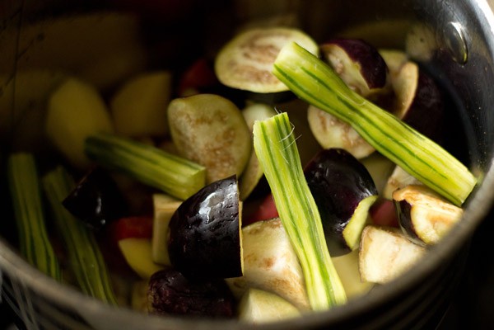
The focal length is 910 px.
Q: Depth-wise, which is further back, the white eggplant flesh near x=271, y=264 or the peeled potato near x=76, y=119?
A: peeled potato
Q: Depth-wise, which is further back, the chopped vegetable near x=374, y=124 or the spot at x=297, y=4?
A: spot at x=297, y=4
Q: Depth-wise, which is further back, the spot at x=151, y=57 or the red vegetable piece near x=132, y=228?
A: spot at x=151, y=57
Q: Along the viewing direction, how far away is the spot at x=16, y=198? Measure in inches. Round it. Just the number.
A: 13
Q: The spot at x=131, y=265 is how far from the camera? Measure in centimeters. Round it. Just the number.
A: 33
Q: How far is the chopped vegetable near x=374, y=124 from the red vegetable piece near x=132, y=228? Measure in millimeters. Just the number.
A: 96
